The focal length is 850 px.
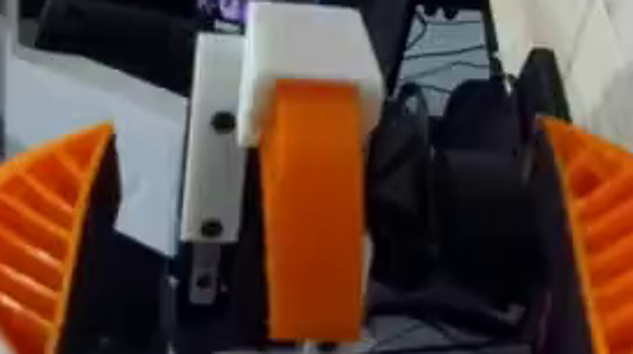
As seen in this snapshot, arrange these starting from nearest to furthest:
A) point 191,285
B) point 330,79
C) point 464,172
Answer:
point 330,79, point 191,285, point 464,172

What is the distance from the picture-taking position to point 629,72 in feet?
1.296

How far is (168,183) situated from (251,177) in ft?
0.131

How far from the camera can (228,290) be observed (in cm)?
30.6

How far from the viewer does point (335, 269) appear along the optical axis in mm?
188

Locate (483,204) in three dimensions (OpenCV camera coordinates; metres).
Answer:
(0.081, 0.013, 0.417)

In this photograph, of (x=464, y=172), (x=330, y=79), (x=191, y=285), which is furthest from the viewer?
(x=464, y=172)

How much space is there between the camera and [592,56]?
436 mm

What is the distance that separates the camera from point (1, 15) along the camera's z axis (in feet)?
1.040

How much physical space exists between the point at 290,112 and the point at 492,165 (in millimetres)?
256

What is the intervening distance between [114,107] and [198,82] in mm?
57

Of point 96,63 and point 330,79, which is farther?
point 96,63

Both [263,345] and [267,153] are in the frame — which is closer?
[267,153]

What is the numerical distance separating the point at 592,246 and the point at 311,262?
0.213 feet

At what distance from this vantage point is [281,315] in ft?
0.618

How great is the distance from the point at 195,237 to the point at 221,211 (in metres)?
0.014

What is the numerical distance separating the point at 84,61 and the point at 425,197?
0.167 meters

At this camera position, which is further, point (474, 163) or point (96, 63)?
point (474, 163)

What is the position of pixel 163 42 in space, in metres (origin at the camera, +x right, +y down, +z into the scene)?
(-0.063, -0.055, 0.343)

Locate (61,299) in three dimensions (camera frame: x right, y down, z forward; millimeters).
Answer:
(-38, 18, 129)

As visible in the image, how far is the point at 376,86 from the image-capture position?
20.6 cm

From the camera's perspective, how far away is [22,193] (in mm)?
151

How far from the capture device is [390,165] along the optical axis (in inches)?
13.25
